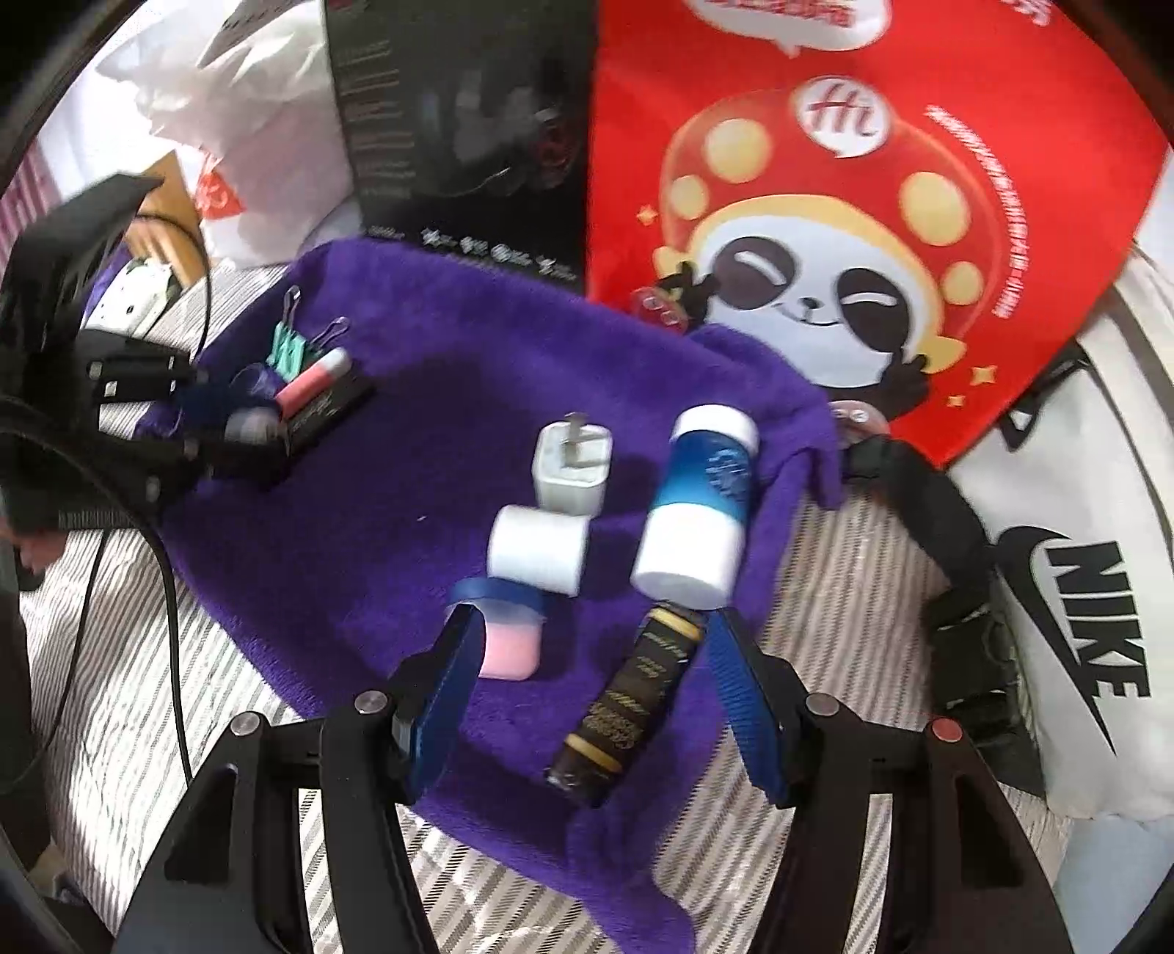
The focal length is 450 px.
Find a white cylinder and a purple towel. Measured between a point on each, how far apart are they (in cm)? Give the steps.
White cylinder: pixel (536, 548), depth ≈ 15.2 cm
Purple towel: pixel (328, 574), depth ≈ 16.7 cm
Difference across the image ≈ 9.6 cm
Depth difference = 16.7 − 15.2 = 1.5 cm
Distance = √(difference across the image² + depth difference²) = √(9.6² + 1.5²) = 9.7 cm
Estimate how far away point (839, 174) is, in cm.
11.7
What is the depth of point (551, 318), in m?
0.209
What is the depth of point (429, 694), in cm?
7.5
